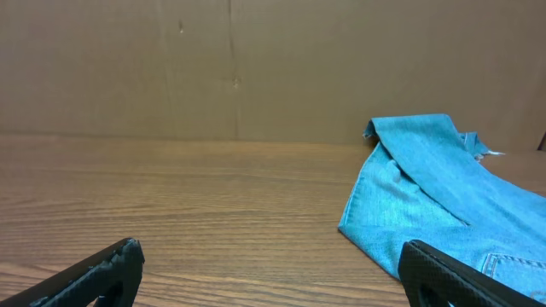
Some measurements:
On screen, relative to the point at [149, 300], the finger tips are higher.
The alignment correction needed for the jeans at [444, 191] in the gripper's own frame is 28 centimeters right and 17 centimeters down.
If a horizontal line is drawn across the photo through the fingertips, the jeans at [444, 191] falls above it.
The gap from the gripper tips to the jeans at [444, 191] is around 44 centimeters.
